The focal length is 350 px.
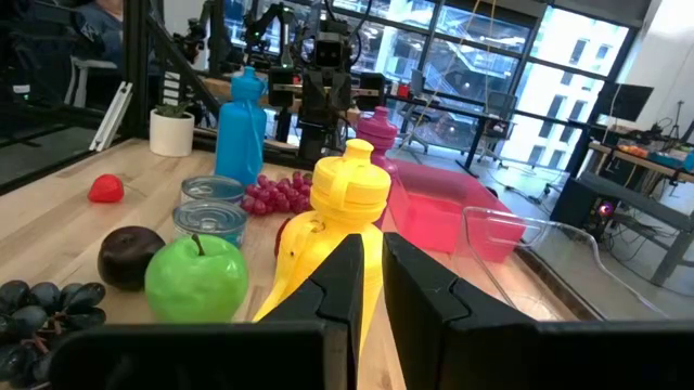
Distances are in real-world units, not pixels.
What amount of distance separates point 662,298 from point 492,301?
3.401 meters

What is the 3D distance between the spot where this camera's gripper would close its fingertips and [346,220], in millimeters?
92

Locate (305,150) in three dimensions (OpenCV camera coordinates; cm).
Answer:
(-8.4, -8.9, 74.6)

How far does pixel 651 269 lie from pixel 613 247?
0.353 meters

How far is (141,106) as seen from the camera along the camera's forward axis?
2.276ft

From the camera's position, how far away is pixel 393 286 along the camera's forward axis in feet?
0.310

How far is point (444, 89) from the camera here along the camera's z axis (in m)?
4.900

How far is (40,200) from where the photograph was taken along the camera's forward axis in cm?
42.5

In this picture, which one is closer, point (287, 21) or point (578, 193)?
point (287, 21)

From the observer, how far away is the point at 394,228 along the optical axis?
57.8 cm

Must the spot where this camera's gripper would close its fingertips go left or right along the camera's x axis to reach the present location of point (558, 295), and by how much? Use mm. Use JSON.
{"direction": "right", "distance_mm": 289}

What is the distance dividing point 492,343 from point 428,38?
16.913 ft

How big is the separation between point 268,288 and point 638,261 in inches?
143.56

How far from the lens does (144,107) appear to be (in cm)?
69.8

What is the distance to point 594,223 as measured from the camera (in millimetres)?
3153

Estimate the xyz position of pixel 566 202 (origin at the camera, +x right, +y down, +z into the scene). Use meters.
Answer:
(2.151, 0.095, 3.400)

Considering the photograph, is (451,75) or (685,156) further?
(451,75)

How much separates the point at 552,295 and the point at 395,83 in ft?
14.733

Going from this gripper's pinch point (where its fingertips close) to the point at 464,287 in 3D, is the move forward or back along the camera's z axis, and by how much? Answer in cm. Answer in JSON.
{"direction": "back", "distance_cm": 3.8}

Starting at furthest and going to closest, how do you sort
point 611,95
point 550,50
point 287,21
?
point 550,50, point 611,95, point 287,21

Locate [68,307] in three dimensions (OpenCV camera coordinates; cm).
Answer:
(-19.7, 8.2, 24.8)

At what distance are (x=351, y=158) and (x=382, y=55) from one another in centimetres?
494.5

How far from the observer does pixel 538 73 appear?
4.766 meters

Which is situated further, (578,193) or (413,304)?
(578,193)

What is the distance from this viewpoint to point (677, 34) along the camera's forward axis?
3.884 metres

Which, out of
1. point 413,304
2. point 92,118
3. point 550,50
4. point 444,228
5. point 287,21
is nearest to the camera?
point 413,304

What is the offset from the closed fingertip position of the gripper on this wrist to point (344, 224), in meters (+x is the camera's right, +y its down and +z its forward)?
(-0.011, 0.000, 0.093)
